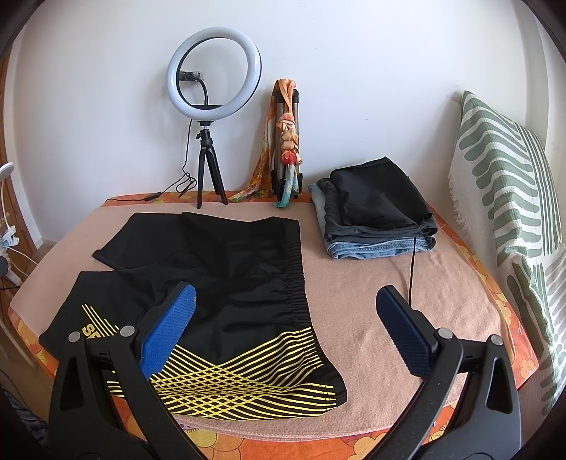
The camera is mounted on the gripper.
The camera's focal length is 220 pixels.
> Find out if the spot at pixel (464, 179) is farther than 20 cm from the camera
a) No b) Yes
b
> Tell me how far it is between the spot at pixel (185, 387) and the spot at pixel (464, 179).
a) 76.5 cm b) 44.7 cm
a
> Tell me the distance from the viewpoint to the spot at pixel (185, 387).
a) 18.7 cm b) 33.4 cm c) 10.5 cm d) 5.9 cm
a
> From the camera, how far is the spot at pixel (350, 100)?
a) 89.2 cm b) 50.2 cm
b
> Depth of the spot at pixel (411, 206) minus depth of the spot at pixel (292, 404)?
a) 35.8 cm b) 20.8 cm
b
